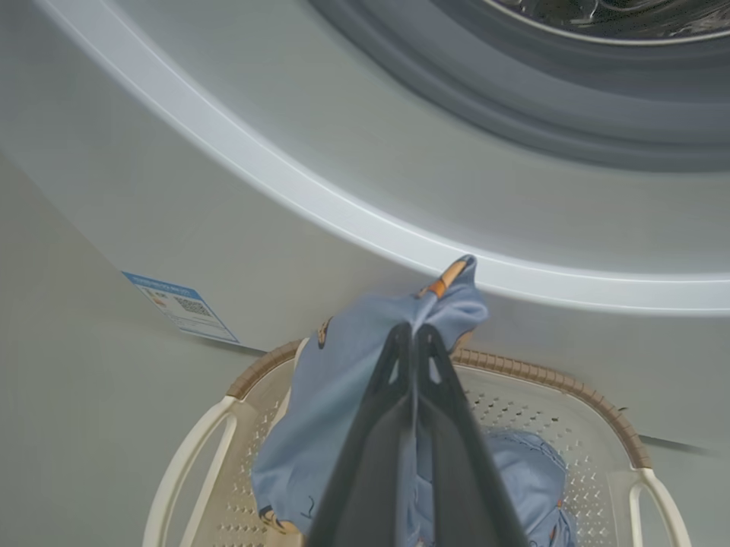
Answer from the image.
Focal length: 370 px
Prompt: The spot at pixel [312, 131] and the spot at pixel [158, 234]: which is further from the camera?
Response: The spot at pixel [158, 234].

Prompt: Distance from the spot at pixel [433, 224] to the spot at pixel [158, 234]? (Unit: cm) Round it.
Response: Approximately 18 centimetres.

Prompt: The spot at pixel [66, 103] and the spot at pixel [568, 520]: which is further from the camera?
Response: The spot at pixel [568, 520].

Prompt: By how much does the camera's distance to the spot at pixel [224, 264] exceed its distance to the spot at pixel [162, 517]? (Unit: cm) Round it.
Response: Approximately 6 centimetres.

